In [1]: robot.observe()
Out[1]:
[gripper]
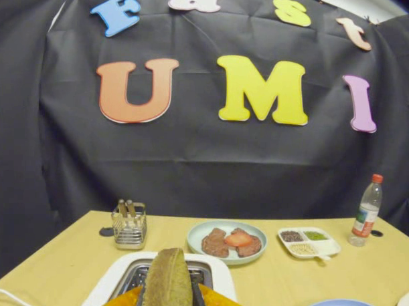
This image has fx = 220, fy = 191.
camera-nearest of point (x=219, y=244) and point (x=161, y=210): point (x=219, y=244)
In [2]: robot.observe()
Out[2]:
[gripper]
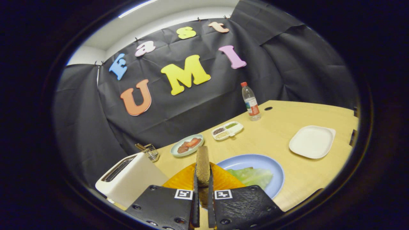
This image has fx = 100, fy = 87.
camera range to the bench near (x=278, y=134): 12 in
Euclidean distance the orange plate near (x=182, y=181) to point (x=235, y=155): 11 in
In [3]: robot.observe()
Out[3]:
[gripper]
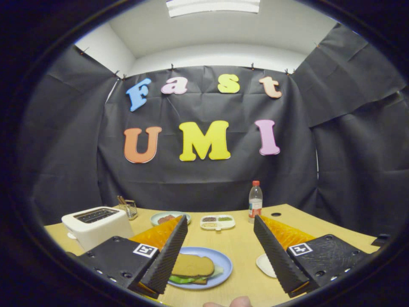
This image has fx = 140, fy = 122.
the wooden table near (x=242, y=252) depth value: 12 in
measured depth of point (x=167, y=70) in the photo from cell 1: 30 in
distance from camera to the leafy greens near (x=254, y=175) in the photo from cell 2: 7 in
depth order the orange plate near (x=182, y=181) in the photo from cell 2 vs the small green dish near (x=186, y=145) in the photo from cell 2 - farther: the small green dish
